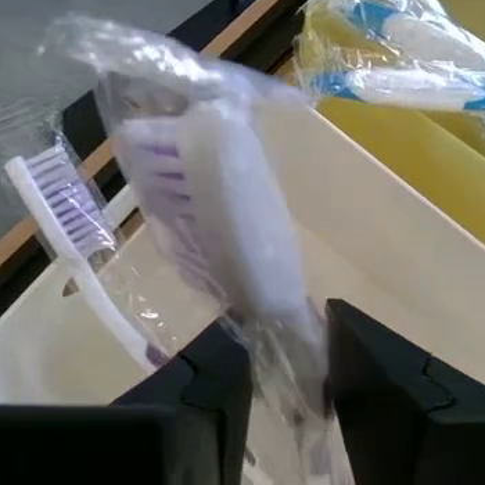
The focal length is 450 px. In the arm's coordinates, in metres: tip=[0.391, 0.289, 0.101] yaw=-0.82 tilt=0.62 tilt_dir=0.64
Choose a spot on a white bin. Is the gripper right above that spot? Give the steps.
White bin: at (395, 261)
Going straight down, the gripper lands at: (253, 339)
Gap right in the image ≈ 0.055 m
Gap up in the image ≈ 0.029 m
Image right, in the arm's axes = (cos(yaw), sin(yaw)) = (cos(-0.82), sin(-0.82)) = (0.682, -0.731)
Image up, in the arm's axes = (-sin(yaw), cos(yaw)) = (0.731, 0.682)
Move = gap right * image right + gap up * image up = 0.055 * (0.682, -0.731) + 0.029 * (0.731, 0.682) = (0.059, -0.020) m
Target = tip + move = (0.391, 0.289) + (0.059, -0.020) = (0.450, 0.269) m
Distance to move = sqrt(0.059^2 + (-0.020)^2) = 0.062 m
Lined up (within 0.02 m)? 0.062 >= 0.02, so no
